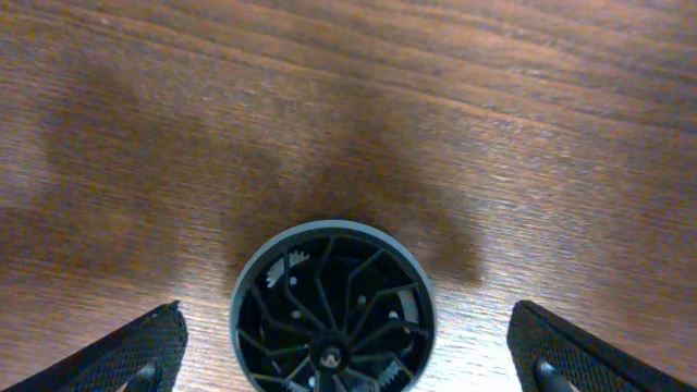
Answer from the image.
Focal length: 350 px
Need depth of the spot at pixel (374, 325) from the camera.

9.2cm

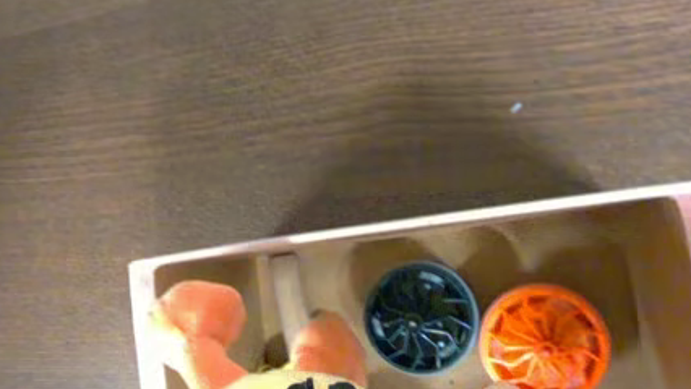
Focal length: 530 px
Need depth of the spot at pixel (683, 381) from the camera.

22.1cm

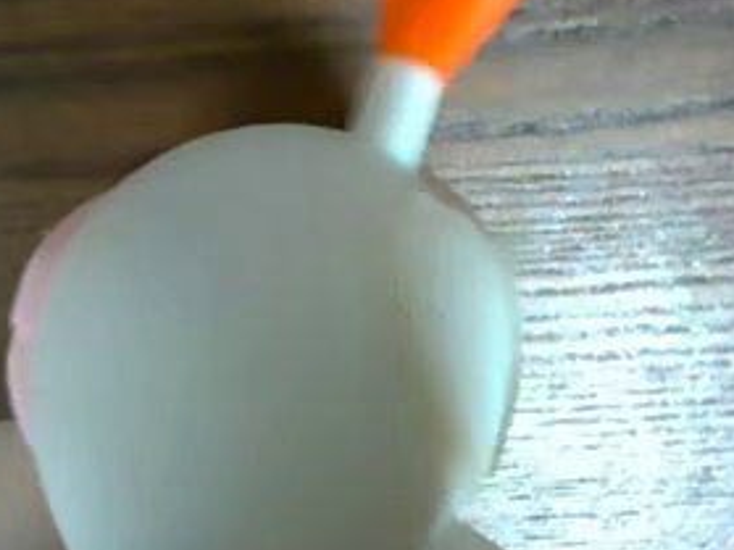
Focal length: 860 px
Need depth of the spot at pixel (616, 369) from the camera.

11.7cm

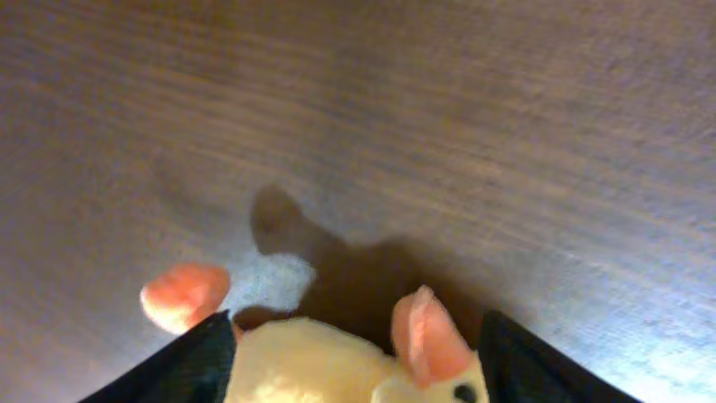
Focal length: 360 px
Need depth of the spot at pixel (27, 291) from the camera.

26.0cm

